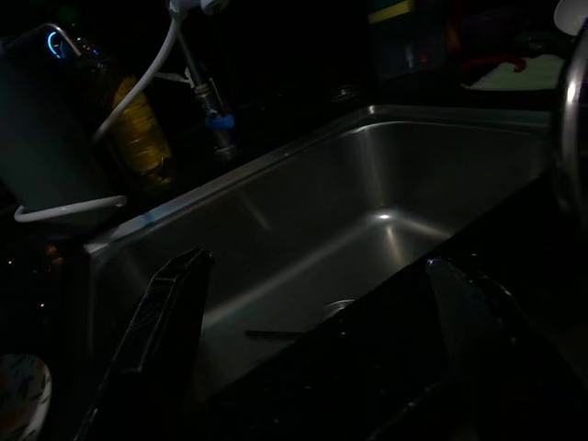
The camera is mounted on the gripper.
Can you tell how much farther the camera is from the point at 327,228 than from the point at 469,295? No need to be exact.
Depth difference is 54cm.
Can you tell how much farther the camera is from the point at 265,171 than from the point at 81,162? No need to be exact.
Depth difference is 10cm.
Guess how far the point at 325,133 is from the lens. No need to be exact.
I'd say 60cm.
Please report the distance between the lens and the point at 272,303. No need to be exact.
The camera is 57cm from the point at 272,303.
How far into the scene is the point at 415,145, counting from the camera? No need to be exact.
It's about 55cm away.
